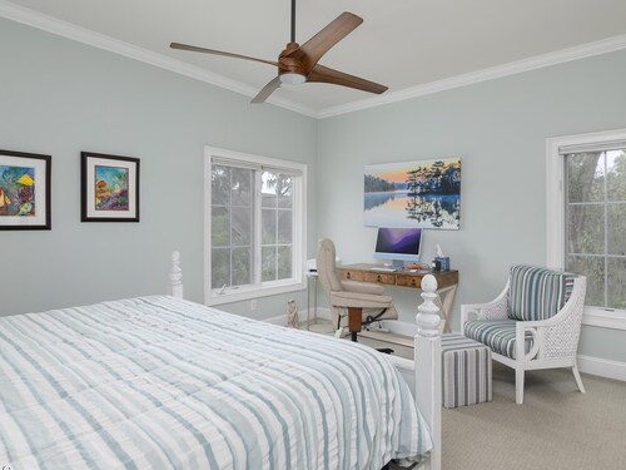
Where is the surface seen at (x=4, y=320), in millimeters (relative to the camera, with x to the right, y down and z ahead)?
(-1649, 453, 2099)

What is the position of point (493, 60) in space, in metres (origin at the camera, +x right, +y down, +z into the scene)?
(1.66, -1.60, 3.56)

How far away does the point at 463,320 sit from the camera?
3366 mm

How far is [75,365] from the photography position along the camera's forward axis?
144 cm

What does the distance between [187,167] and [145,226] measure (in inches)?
27.5

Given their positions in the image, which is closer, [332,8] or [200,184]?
[332,8]

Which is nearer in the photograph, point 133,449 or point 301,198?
point 133,449

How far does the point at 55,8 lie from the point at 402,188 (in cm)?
343

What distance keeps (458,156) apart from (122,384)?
3697mm

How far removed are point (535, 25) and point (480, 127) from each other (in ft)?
3.50

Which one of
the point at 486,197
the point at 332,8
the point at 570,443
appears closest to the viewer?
the point at 570,443

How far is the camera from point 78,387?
4.10 feet

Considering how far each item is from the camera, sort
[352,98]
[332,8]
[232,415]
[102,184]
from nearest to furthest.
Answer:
[232,415]
[332,8]
[102,184]
[352,98]

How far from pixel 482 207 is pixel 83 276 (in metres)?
3.63

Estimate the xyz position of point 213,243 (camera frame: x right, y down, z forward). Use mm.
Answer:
(-1045, 90, 4107)

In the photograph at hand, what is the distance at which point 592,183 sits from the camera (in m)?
3.38

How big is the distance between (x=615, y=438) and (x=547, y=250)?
159cm

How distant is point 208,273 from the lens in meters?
3.95

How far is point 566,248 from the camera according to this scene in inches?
138

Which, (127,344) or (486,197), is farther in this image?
(486,197)

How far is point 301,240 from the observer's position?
5017 mm

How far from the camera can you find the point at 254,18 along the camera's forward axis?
9.40ft

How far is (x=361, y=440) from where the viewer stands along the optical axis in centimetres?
138
